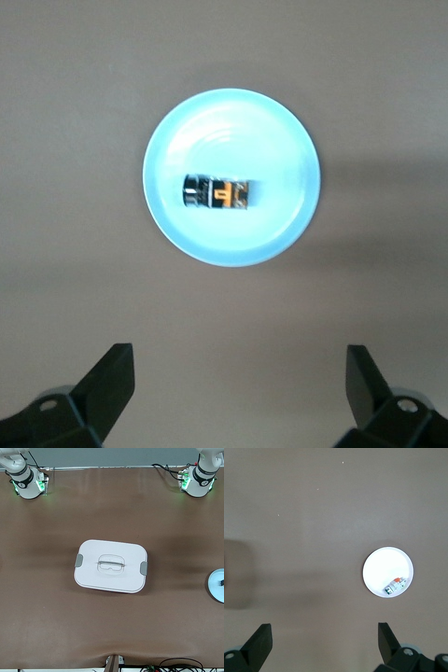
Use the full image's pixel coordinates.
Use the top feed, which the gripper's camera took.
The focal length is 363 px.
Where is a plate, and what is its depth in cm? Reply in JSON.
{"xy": [232, 122], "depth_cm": 37.8}
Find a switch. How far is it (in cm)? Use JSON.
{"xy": [219, 193], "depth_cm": 36.3}
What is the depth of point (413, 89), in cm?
37.7
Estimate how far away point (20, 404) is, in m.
0.454
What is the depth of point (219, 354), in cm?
43.9
